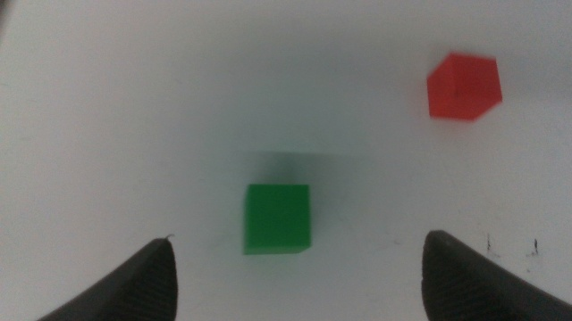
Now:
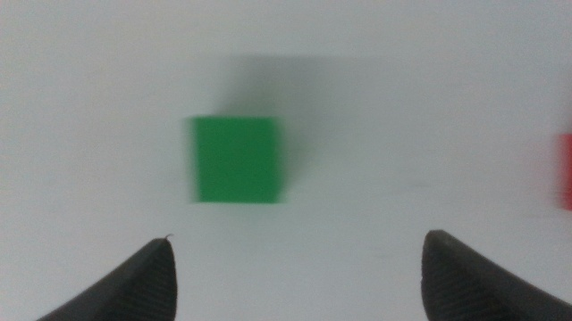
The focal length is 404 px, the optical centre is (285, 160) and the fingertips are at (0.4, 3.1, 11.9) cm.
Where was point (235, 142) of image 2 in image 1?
[278, 201]
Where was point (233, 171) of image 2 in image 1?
[276, 223]
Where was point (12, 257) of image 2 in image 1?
out of view
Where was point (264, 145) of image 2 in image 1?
[299, 203]
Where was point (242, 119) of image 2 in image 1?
[283, 186]
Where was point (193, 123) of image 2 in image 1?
[248, 189]
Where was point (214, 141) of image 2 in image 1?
[262, 201]
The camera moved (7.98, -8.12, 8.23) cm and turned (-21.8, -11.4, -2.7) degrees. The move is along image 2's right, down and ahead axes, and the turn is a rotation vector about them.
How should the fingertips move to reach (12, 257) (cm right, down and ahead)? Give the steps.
In image 1: out of view, so can't triangulate
Depth ~ 28.3 cm
Right of the camera = (x - centre x) * depth / focal length = (12 - 285) * 28.3 / 404 = -19.1 cm
Down from the camera = (y - centre y) * depth / focal length = (257 - 160) * 28.3 / 404 = 6.8 cm
From the fingertips = (right, down, depth) - fingertips = (-19.1, 6.8, 28.3) - (0.4, 3.1, 11.9) = (-19.5, 3.7, 16.4) cm
Between the fingers? no
